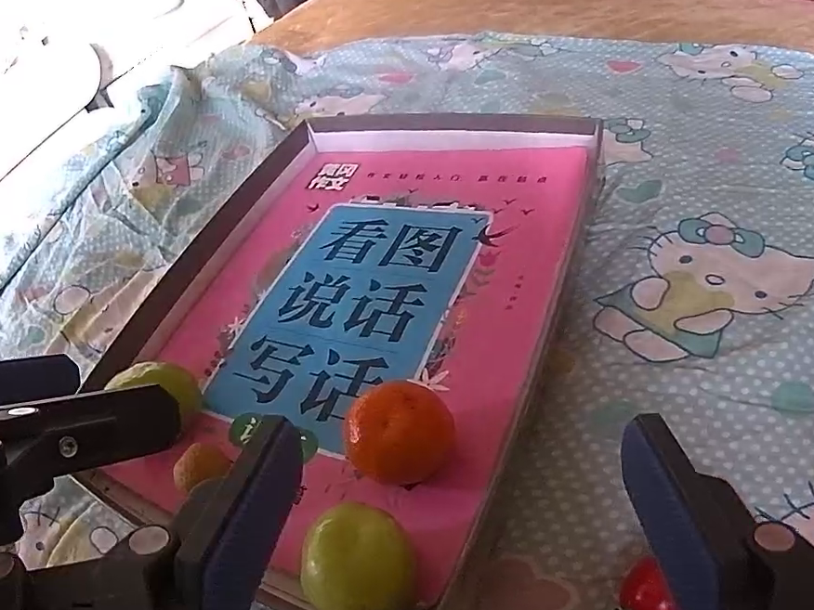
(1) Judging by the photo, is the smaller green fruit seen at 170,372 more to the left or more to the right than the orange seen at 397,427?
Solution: left
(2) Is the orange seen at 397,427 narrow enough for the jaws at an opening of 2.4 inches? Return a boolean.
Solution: true
